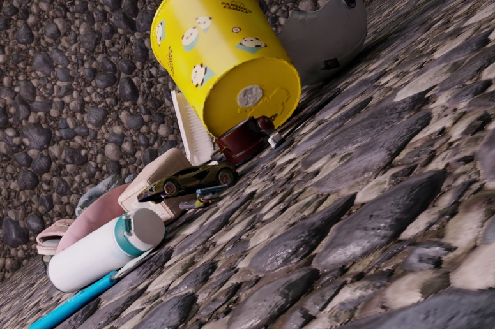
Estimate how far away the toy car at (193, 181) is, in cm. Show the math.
Edge pixels: (138, 195), (237, 174)
Actual span ≈ 14.6 cm
Span in the image = sqrt((237 - 138)^2 + (195 - 174)^2) = 101 px
Focal length ≈ 590 px
Distance = focal length * actual span / span in the image = 590 * 14.6 / 101 = 85.3 cm
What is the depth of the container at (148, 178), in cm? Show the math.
Edge pixels: (180, 149), (160, 218)
Actual span ≈ 11.6 cm
Span in the image = sqrt((180 - 160)^2 + (218 - 149)^2) = 72 px
Distance = focal length * actual span / span in the image = 590 * 11.6 / 72 = 95.1 cm
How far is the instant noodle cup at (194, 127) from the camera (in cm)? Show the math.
Edge pixels: (179, 92), (197, 165)
Actual span ≈ 16.0 cm
Span in the image = sqrt((197 - 179)^2 + (165 - 92)^2) = 75 px
Distance = focal length * actual span / span in the image = 590 * 16.0 / 75 = 125.9 cm
